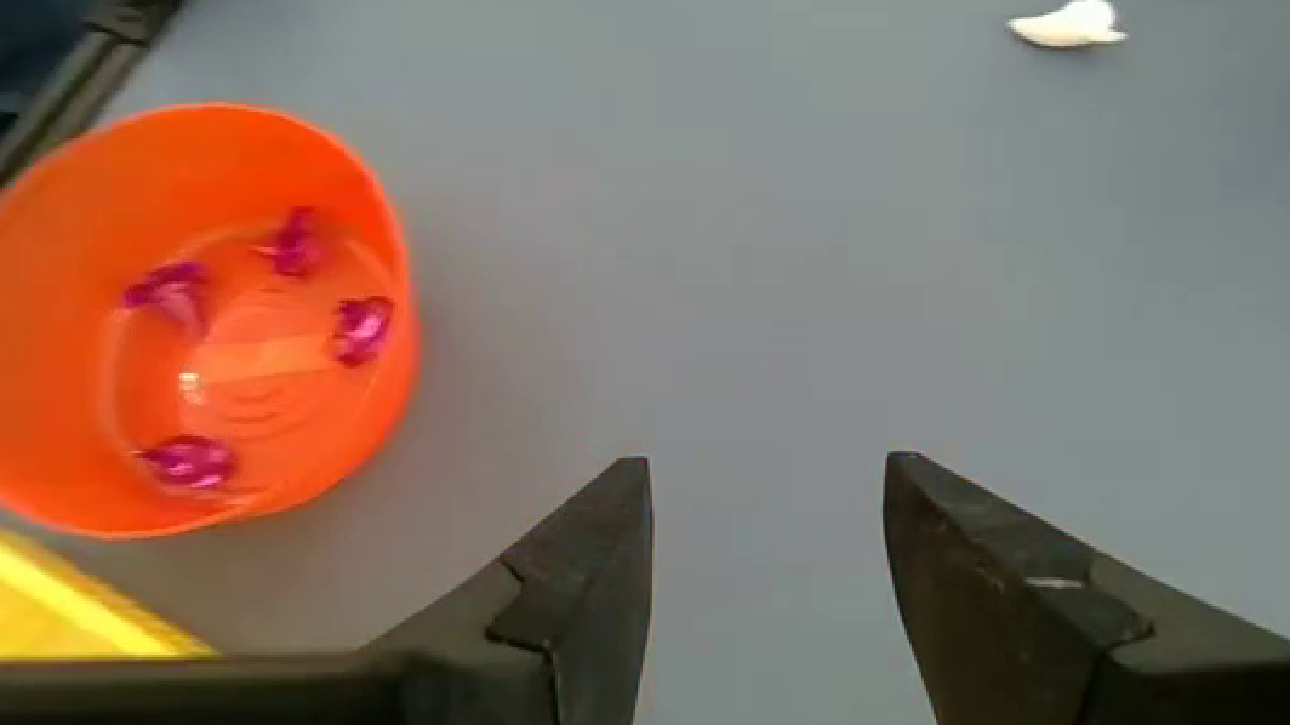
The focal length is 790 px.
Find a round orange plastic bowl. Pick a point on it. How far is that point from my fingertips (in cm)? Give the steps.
Where the fingertips would meet: at (767, 503), depth ≈ 10.9 cm
Round orange plastic bowl: at (76, 379), depth ≈ 22.5 cm
Forward = object depth − fingertip depth = 22.5 − 10.9 = 11.6 cm
Right of the fingertips ≈ -18.7 cm
Down from the fingertips ≈ -1.5 cm
Straight-line distance = √(forward² + right² + down²) = √(11.6² + (-18.7)² + (-1.5)²) = 22.1 cm
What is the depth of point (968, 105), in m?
0.27
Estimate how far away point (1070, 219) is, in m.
0.26
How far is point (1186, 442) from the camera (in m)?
0.24
